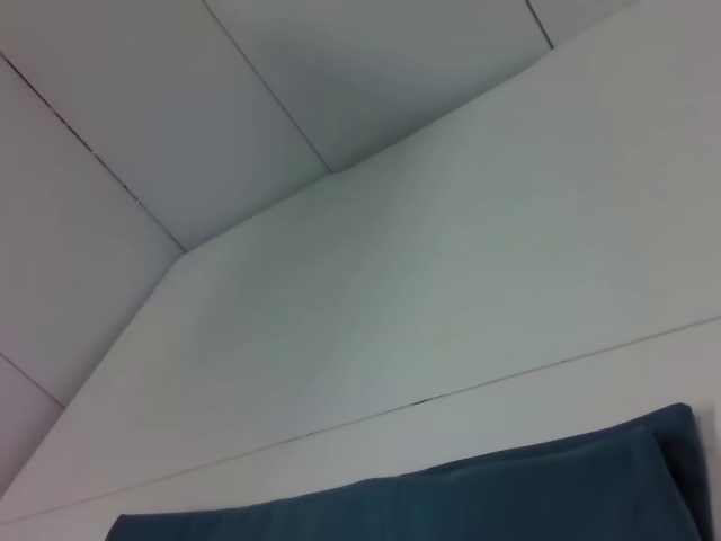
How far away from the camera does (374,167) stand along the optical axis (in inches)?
39.68

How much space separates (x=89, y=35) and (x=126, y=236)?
1.123 feet

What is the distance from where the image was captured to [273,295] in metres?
0.862

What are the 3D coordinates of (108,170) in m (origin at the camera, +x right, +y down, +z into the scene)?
(-0.455, -0.182, 1.210)

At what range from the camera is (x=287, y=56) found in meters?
0.995

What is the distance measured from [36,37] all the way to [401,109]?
57.5 centimetres

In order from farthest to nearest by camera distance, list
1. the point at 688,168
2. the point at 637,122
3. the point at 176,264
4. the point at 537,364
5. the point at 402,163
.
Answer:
the point at 176,264
the point at 402,163
the point at 637,122
the point at 688,168
the point at 537,364

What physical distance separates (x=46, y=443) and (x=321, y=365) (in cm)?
53.9

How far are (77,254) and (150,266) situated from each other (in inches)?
5.43

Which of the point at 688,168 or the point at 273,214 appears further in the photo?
the point at 273,214

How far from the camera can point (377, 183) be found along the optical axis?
0.939 meters

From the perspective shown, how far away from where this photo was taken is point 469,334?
53.8 centimetres

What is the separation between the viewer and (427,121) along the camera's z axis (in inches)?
39.61

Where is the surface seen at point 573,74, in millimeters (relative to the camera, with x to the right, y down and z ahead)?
(243, -234, 809)

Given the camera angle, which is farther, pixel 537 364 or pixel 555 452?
pixel 537 364

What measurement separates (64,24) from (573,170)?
81.2cm

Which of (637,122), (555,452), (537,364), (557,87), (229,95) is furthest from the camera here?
(229,95)

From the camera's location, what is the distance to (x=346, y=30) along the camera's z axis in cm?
95.2

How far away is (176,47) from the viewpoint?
1.026 metres

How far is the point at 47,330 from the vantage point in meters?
1.073

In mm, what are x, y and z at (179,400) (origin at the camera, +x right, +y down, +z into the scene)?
(-216, 146, 791)

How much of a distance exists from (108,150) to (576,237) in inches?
35.28

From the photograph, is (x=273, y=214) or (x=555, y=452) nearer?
(x=555, y=452)
